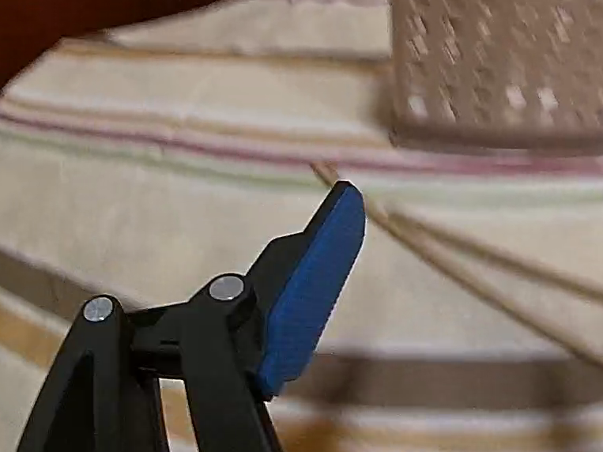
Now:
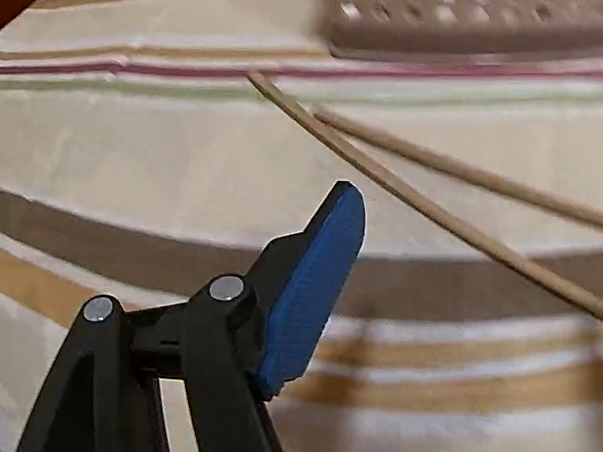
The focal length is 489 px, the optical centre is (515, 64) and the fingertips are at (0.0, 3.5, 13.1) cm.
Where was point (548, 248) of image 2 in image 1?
out of view
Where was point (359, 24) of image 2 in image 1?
[426, 121]
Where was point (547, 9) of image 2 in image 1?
out of view
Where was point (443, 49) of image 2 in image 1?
[504, 145]
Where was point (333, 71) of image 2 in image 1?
[399, 165]
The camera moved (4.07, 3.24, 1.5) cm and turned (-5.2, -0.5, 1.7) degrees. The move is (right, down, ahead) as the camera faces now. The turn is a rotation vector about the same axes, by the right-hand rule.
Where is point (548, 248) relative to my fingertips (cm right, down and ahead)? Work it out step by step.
Match in image 1: out of view, so can't triangulate
Estimated depth ≈ 19.1 cm
Right of the camera ≈ 1.4 cm
Down from the camera ≈ 7.6 cm
Offset = (right, down, depth) - fingertips = (1.4, 7.6, 19.1) - (0.0, 3.5, 13.1) = (1.4, 4.1, 6.0) cm
Between the fingers? no
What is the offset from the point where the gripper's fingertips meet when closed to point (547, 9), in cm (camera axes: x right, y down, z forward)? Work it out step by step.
Match in image 1: out of view, so can't triangulate
Estimated depth ≈ 28.4 cm
Right of the camera = (x - centre x) * depth / focal length = (547 - 515) * 28.4 / 489 = 1.9 cm
Down from the camera = (y - centre y) * depth / focal length = (9 - 64) * 28.4 / 489 = -3.2 cm
Offset = (right, down, depth) - fingertips = (1.9, -3.2, 28.4) - (0.0, 3.5, 13.1) = (1.9, -6.7, 15.3) cm
Between the fingers? no
